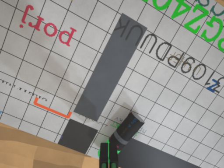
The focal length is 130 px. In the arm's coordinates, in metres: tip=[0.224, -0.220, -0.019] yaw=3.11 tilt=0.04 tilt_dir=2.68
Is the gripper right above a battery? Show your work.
Battery: at (125, 131)
Going straight down, the gripper lands at: (107, 130)
Error right in the image ~ 0.021 m
Error up in the image ~ 0.012 m
Image right, in the arm's axes = (cos(yaw), sin(yaw)) = (cos(3.11), sin(3.11)) = (-1.000, 0.032)
Image up, in the arm's axes = (-sin(yaw), cos(yaw)) = (-0.032, -1.000)
Move = error right * image right + error up * image up = 0.021 * (-1.000, 0.032) + 0.012 * (-0.032, -1.000) = (-0.021, -0.011) m
Target = tip + move = (0.224, -0.220) + (-0.021, -0.011) = (0.203, -0.231) m
Length of the move = sqrt((-0.021)**2 + (-0.011)**2) = 0.024 m
Lined up (within 0.02 m)? 0.024 >= 0.02, so no
